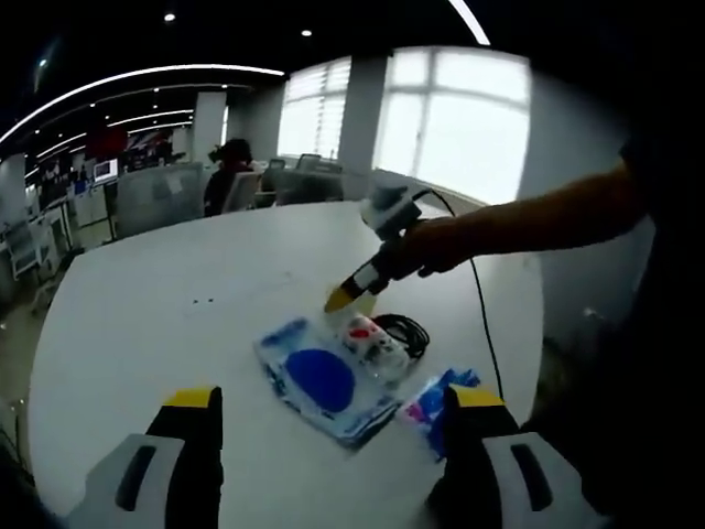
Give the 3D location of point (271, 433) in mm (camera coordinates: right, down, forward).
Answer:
(-93, 195, 236)

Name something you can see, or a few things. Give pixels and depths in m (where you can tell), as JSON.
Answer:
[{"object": "blue-and-white pack", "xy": [320, 380], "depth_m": 0.310}, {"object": "black cable coil", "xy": [402, 330]}, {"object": "smaller blue packet", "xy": [430, 400], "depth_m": 0.291}]

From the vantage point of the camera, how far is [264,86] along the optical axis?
13.218 feet

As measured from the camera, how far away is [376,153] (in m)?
2.836

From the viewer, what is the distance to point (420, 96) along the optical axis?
2122mm

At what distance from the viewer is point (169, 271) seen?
0.496 m

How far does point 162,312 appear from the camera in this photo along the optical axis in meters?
0.370

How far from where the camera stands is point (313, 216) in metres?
0.994

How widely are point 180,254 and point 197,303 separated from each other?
28.3 centimetres

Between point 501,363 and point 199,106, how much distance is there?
6.455 metres

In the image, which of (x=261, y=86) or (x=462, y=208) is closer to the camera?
(x=462, y=208)

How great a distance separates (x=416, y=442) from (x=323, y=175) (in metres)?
1.576

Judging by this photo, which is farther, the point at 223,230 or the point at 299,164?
the point at 299,164

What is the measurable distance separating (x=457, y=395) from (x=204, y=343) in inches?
15.32

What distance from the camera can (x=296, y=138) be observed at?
3.854m

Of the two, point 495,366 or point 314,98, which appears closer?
point 495,366

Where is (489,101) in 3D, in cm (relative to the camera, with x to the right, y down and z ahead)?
(152.1, -185.4, 156.7)

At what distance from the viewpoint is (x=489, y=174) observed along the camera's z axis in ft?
6.265
